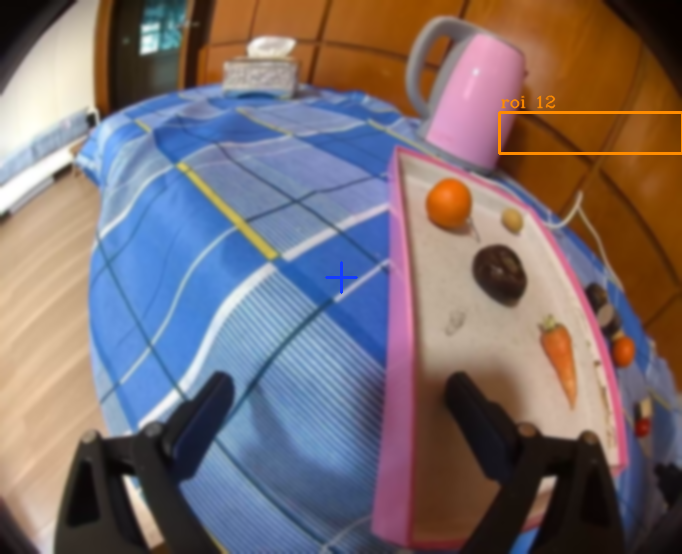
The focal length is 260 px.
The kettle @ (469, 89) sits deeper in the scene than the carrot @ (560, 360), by 11.8 cm.
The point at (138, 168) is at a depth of 19.4 cm.
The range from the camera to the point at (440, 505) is 7.8 cm.
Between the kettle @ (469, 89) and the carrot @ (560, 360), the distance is 35.9 cm.
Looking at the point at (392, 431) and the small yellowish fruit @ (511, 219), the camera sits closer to the point at (392, 431).
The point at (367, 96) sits 52.7 cm from the camera.
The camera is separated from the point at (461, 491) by 8.3 cm.
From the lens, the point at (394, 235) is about 15.4 cm away.
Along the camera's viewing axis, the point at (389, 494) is 6.9 cm out.
